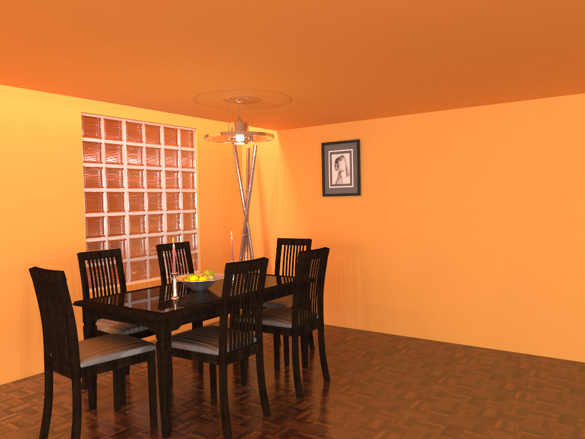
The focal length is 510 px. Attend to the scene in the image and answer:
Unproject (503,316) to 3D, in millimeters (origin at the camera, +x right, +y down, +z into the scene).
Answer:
(1471, 675, 3530)

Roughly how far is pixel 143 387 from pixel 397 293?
202cm

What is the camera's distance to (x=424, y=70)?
2.53 metres

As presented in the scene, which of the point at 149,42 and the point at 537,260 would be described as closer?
the point at 149,42

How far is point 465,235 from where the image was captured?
12.0 ft

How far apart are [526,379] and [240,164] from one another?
3.02m

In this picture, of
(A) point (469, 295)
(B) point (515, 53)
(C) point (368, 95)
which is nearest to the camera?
(B) point (515, 53)

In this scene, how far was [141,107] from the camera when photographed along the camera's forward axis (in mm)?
3346

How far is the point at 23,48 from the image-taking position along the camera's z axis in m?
2.06

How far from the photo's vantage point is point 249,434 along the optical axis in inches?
92.4

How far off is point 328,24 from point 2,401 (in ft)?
8.60

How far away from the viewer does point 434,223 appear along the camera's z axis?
3788 millimetres

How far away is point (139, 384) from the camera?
3025 mm

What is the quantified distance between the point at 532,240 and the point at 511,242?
0.44 feet

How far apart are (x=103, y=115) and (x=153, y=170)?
0.59m

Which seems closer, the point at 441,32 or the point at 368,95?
the point at 441,32

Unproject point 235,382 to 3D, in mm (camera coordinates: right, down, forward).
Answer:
(-340, 972, 3029)

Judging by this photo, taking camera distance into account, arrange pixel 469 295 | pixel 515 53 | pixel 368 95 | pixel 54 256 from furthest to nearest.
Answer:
pixel 469 295
pixel 54 256
pixel 368 95
pixel 515 53

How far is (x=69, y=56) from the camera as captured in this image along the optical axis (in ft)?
7.16

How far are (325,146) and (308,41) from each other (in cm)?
226

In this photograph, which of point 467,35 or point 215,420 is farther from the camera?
point 215,420

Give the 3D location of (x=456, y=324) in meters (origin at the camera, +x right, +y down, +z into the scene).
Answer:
(1.20, 0.77, 3.73)

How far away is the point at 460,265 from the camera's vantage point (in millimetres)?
3688
